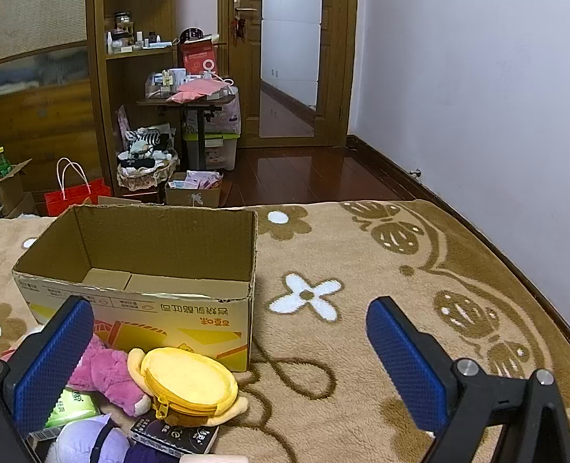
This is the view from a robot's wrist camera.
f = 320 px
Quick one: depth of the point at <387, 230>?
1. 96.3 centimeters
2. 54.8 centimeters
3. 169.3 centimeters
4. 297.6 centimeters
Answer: 2. 54.8 centimeters
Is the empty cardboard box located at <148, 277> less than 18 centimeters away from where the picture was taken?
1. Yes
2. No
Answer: 2. No
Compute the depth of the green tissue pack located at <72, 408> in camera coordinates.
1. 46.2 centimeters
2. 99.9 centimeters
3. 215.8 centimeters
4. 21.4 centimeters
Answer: 4. 21.4 centimeters
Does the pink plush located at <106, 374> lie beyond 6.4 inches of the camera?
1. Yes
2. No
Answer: 1. Yes
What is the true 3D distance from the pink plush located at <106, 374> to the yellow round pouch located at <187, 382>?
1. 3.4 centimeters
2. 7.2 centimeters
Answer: 2. 7.2 centimeters
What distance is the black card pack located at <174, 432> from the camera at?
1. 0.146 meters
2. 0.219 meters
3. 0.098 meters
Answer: 2. 0.219 meters
